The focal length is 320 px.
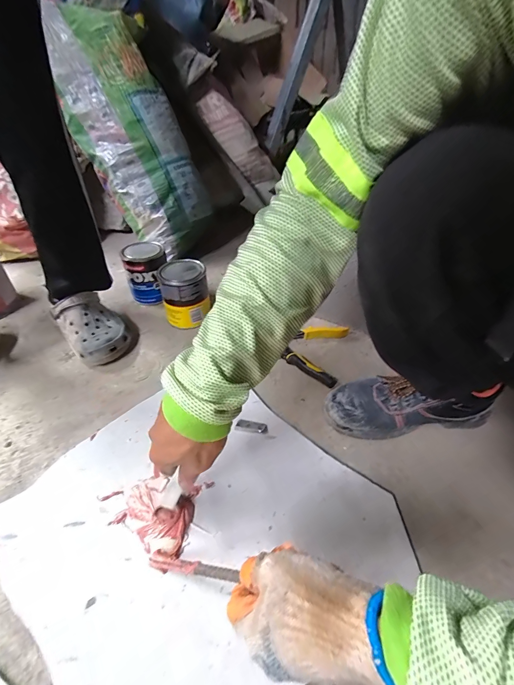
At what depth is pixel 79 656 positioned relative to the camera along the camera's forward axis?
0.328 m

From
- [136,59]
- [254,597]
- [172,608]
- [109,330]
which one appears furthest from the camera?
[136,59]

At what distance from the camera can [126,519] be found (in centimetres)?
42.4

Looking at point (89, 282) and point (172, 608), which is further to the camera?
point (89, 282)

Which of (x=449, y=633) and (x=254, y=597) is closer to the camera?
(x=449, y=633)

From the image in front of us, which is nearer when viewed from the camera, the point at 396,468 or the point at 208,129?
the point at 396,468

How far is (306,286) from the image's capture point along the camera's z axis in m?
0.314

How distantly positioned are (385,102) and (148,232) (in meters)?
0.814

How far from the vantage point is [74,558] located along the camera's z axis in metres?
0.392

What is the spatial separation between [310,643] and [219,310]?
0.835 ft

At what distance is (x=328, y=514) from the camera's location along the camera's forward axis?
431mm

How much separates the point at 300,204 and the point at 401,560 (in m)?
0.428

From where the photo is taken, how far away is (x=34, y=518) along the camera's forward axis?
427 mm

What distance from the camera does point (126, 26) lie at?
0.797 metres

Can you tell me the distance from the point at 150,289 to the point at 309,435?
508mm

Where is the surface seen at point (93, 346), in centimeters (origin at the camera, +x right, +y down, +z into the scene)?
(-32.3, 0.7, 62.8)

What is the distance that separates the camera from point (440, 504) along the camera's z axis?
1.486ft

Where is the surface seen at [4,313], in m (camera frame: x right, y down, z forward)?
(-0.603, -0.068, 0.760)

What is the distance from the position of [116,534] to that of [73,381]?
1.056 ft

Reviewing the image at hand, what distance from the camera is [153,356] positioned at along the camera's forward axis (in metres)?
0.668

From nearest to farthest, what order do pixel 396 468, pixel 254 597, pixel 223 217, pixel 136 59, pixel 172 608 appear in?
pixel 254 597 → pixel 172 608 → pixel 396 468 → pixel 136 59 → pixel 223 217

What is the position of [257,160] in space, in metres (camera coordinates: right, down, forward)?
(0.003, -0.671, 1.175)

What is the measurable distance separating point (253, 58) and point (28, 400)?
156.9 centimetres
